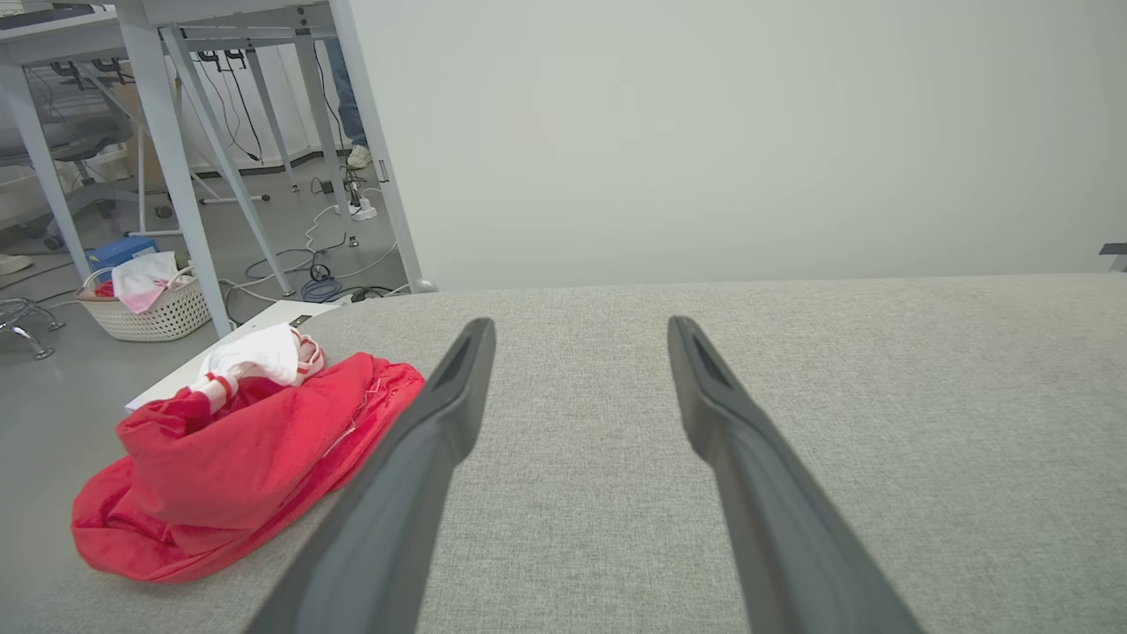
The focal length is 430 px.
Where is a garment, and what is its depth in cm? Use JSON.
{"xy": [229, 459], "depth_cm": 19.7}
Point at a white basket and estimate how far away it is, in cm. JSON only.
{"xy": [162, 323], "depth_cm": 105.6}
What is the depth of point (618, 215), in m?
0.671
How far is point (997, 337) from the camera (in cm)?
33.7
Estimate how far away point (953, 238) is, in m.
0.643
